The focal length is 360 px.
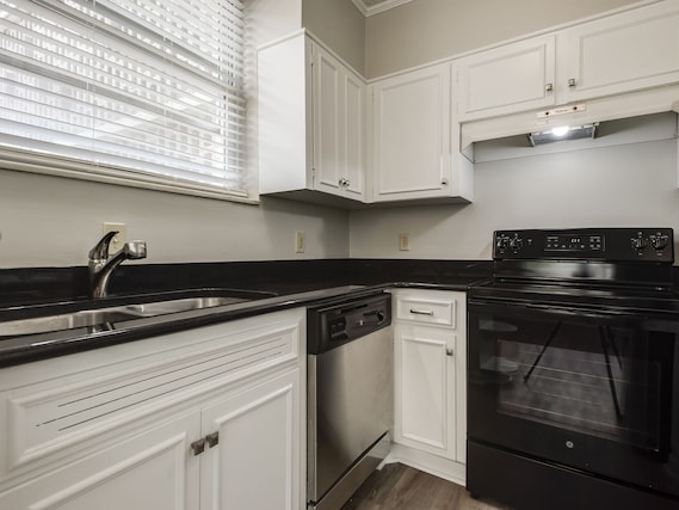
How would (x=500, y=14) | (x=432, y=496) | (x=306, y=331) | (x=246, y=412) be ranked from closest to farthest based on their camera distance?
(x=246, y=412) → (x=306, y=331) → (x=432, y=496) → (x=500, y=14)

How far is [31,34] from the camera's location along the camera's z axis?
1.18 meters

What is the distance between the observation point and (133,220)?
1411mm

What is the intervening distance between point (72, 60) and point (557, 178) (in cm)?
232

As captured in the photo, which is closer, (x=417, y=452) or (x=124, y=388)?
(x=124, y=388)

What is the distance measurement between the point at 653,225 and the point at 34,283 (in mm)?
2633

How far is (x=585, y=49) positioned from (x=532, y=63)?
222 mm

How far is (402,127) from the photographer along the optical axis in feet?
7.21

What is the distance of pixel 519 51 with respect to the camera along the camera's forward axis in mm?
1844

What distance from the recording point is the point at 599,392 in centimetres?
137

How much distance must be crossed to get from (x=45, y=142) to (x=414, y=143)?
1750 mm

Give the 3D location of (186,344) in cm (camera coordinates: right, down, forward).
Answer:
(-39, 23, 91)

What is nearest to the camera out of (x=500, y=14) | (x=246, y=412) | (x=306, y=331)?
(x=246, y=412)

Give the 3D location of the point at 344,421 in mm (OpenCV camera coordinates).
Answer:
(20, 680, 1464)

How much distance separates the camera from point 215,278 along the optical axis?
1.70 m

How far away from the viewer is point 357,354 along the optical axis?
5.08 ft

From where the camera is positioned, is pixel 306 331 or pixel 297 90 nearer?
pixel 306 331

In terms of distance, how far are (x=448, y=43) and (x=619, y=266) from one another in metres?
1.56

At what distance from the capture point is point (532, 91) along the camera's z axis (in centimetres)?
180

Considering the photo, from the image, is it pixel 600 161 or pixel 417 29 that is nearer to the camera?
pixel 600 161

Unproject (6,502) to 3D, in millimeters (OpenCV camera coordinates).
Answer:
(-576, 427, 624)

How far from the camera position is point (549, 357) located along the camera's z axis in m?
1.46

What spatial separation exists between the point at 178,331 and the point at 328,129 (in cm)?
143
